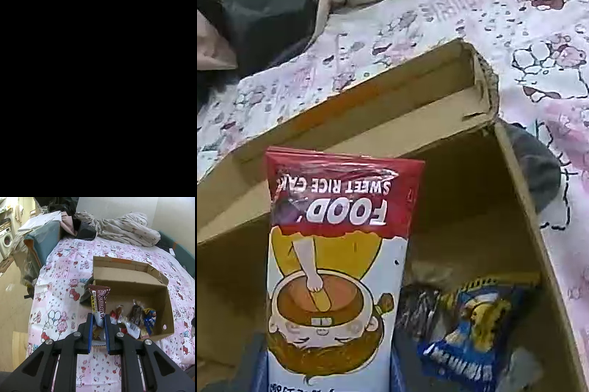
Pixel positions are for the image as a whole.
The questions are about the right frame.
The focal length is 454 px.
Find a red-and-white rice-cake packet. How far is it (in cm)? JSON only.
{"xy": [337, 300], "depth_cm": 10.5}
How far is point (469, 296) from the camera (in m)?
0.279
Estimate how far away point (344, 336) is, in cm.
10.4
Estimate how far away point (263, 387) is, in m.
0.099
